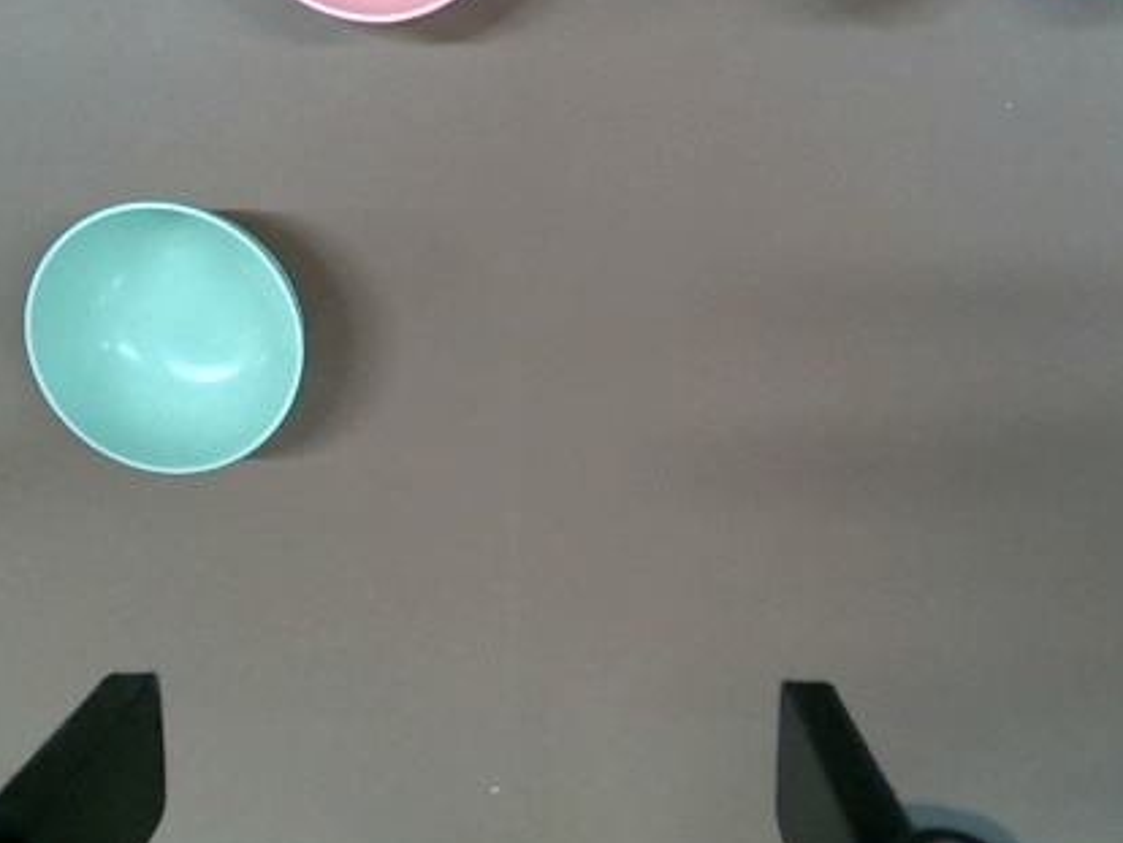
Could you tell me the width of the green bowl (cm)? 13.1 centimetres
